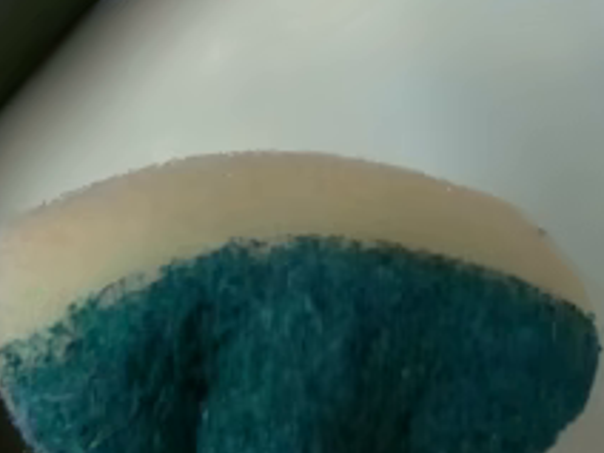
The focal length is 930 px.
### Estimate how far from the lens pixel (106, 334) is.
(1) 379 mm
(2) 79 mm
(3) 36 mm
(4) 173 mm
(2) 79 mm

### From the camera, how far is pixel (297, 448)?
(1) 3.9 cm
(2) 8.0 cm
(2) 8.0 cm

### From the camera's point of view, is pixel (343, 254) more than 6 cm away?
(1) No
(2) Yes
(2) Yes

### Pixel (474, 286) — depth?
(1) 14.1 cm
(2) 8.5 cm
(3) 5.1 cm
(2) 8.5 cm

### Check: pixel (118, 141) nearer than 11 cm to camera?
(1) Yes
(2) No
(2) No

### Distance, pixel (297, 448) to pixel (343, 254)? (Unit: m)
0.017 m

